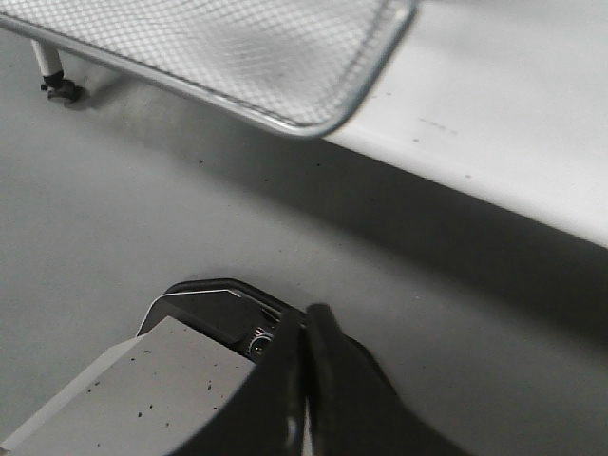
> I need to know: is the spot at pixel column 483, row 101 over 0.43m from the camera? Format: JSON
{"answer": false}
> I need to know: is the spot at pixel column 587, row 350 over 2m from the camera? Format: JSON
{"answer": false}
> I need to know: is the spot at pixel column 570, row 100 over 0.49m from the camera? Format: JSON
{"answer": false}
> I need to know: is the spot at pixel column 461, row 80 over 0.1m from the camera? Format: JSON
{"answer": true}
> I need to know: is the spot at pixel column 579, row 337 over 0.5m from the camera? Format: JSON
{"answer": true}
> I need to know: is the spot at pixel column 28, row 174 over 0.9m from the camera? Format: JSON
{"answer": true}
